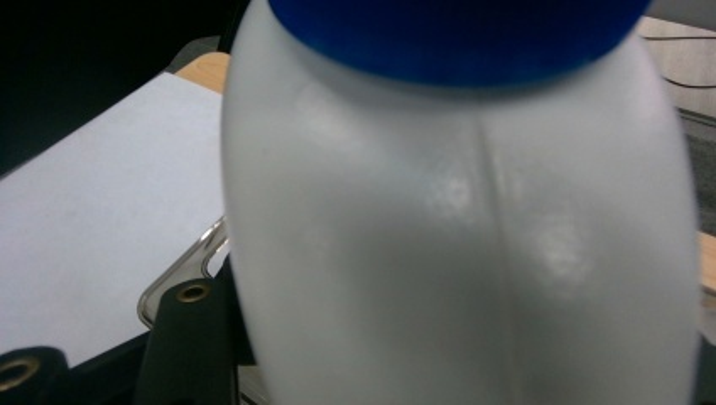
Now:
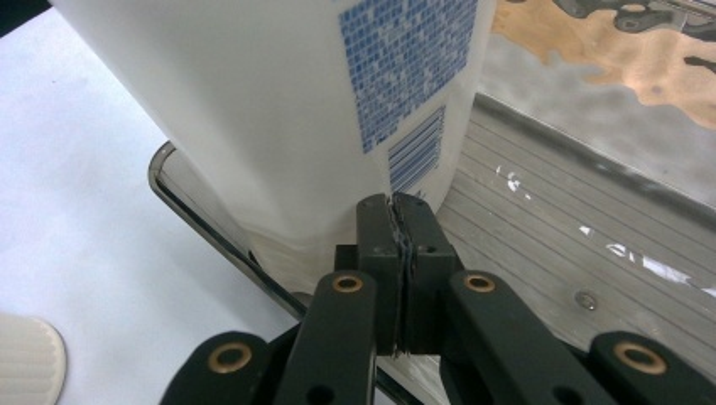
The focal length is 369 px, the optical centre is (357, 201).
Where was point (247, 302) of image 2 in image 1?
hidden
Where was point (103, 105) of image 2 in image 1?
[88, 233]
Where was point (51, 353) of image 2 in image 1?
out of view
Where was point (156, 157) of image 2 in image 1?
[144, 293]
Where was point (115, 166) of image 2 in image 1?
[99, 282]
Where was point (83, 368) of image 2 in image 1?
out of view
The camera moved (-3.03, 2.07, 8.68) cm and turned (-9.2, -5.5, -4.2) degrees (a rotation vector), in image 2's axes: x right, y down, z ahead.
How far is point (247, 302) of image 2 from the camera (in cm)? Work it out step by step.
Match in image 1: hidden, so can't triangulate
Depth ≈ 16.0 cm
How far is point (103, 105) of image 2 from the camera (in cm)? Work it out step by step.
Match in image 1: (88, 233)
Lens distortion: small
With the camera's turn undone = (88, 233) rotated by (9.2, 5.5, 4.2) degrees = (139, 156)
Shift in y = 156 - 105 = 51 px
Pixels from centre = 156 - 201 = -45 px
Depth = (focal length * move down - pixels from centre * move ahead) / shift = (369 * 2.07 - (-45) * 8.68) / 51 = (763.83 - (-390.6)) / 51 = 1154.43 / 51 = 22.6 cm
